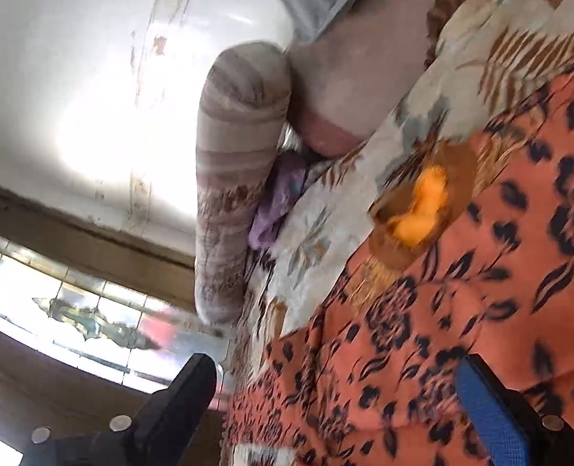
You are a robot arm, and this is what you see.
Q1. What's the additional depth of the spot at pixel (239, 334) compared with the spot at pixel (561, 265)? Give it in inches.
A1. Roughly 27.3 inches

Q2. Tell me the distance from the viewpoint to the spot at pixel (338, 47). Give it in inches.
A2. Roughly 17.6 inches

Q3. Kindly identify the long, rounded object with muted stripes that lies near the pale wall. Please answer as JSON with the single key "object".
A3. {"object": "bolster pillow"}

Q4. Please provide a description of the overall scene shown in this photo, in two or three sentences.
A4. The photo shows a tilted view of an orange garment with a dark floral print, spread out on a patterned fabric surface that resembles a bed. Beyond it are a striped bolster pillow, a crumpled purple cloth and a pale wall, with a bright tiled or paned area at the left. Two dark gripper fingers are visible along the lower edge.

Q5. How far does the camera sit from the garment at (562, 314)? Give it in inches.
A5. Roughly 4.6 inches

